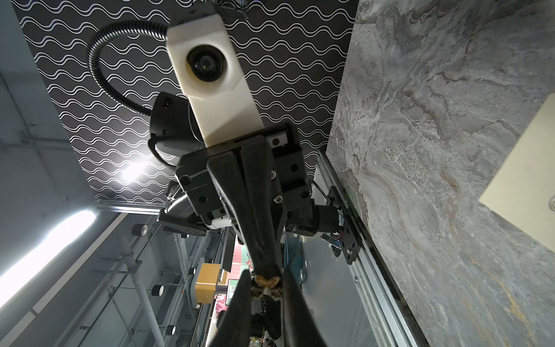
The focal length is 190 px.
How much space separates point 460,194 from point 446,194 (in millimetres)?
17

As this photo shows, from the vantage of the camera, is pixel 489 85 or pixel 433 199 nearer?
pixel 489 85

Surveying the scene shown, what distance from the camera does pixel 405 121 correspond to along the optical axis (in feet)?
0.972

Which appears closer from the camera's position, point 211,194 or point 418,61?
point 211,194

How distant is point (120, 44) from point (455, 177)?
0.826 metres

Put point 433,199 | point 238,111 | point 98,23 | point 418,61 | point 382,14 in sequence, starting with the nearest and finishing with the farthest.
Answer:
1. point 238,111
2. point 433,199
3. point 418,61
4. point 382,14
5. point 98,23

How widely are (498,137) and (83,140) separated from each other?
1.042 metres

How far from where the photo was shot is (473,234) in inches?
7.52

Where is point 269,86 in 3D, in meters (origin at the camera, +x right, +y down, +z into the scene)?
(0.002, -0.254, 0.639)

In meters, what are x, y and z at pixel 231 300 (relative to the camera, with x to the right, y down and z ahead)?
(-0.014, 0.046, 0.073)

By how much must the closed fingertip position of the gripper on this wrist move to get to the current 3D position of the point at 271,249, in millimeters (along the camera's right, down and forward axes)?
(1, -13, 3)

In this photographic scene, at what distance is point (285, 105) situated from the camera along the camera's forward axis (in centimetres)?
66.7

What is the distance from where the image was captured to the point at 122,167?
76.2 cm

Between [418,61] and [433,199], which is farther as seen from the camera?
[418,61]

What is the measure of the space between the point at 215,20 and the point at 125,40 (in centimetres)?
66.4

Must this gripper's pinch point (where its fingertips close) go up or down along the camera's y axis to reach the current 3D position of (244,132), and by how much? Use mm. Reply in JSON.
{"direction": "up", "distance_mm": 80}

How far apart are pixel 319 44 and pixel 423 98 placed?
0.422 metres

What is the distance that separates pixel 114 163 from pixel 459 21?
3.227 feet

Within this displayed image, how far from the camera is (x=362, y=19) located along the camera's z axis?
458mm

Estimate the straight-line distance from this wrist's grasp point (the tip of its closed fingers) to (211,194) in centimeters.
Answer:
9.6

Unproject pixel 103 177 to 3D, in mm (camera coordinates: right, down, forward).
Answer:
(-667, 28, 782)

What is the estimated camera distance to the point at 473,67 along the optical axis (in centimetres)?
19.9

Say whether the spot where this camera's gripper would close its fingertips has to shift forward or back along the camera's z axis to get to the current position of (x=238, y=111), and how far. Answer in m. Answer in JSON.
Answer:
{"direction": "forward", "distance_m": 0.054}

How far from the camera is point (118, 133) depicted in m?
0.699

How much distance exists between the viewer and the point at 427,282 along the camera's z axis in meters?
0.240

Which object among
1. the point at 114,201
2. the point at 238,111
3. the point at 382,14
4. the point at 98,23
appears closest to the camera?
the point at 238,111

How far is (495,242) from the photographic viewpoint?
0.568 feet
